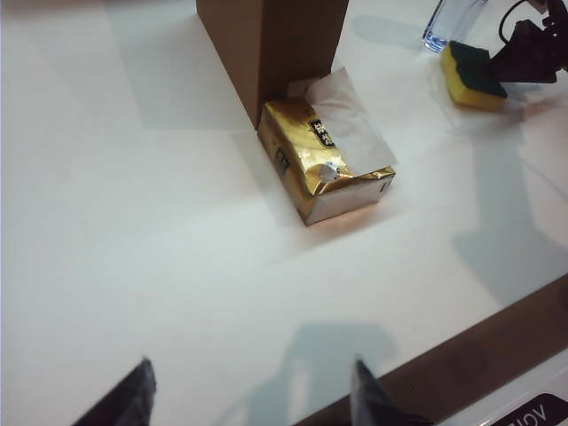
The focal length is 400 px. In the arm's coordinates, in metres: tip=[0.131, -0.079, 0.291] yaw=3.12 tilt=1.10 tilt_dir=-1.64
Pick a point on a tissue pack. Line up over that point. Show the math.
Tissue pack: at (320, 184)
Spot straight below the gripper: below the image
Gap right in the image: about 0.056 m
Gap up in the image: about 0.228 m
Image right, in the arm's axes = (cos(yaw), sin(yaw)) = (cos(3.12), sin(3.12)) = (-1.000, 0.022)
Image up, in the arm's axes = (-sin(yaw), cos(yaw)) = (-0.022, -1.000)
Move = gap right * image right + gap up * image up = 0.056 * (-1.000, 0.022) + 0.228 * (-0.022, -1.000) = (-0.061, -0.227) m
Target = tip + move = (0.131, -0.079) + (-0.061, -0.227) = (0.070, -0.306) m
Distance to move = sqrt((-0.061)^2 + (-0.227)^2) = 0.235 m
Already lined up (within 0.02 m)? 0.235 >= 0.02, so no
